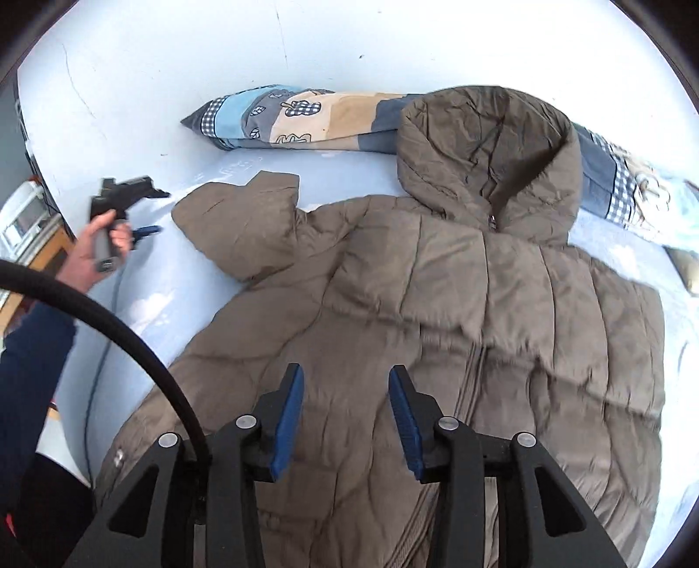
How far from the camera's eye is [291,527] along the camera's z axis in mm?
126

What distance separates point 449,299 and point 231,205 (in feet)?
0.912

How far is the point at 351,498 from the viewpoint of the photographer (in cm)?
13.9

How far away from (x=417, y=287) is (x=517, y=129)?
0.293m

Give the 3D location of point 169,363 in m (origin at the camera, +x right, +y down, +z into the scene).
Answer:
(-0.206, 0.075, 0.262)

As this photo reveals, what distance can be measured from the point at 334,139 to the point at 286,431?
2.230 feet

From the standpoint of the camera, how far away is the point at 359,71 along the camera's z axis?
31.29 inches

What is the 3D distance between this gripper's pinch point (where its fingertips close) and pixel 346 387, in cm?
6.2

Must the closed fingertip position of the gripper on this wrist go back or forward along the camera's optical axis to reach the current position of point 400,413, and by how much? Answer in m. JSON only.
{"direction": "back", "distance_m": 0.041}

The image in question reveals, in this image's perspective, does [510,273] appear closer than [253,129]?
Yes

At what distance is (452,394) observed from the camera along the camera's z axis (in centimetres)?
16.9

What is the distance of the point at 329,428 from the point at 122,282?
1.556 feet

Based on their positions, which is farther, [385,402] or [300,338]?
[300,338]

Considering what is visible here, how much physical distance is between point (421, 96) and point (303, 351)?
0.383m

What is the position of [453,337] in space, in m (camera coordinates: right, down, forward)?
(0.087, 0.030, 0.200)

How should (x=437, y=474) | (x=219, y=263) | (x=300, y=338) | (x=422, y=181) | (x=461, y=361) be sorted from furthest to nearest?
1. (x=422, y=181)
2. (x=219, y=263)
3. (x=300, y=338)
4. (x=461, y=361)
5. (x=437, y=474)

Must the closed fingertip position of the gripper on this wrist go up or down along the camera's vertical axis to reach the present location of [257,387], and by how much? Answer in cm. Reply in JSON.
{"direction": "down", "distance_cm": 3.2}

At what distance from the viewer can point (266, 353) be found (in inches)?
8.08

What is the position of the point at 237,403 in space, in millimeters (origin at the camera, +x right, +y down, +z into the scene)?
(-83, 81, 186)

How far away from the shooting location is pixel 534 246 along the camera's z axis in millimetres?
249

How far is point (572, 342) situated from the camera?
17.5cm

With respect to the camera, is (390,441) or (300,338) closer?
(390,441)

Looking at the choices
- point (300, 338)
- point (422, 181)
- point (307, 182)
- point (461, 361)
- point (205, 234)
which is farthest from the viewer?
point (307, 182)

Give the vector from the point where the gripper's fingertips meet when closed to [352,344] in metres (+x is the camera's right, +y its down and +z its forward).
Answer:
(0.005, -0.002, 0.076)

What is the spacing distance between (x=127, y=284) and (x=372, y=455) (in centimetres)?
48.4

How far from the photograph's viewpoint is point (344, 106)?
0.551m

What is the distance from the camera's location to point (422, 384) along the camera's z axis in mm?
179
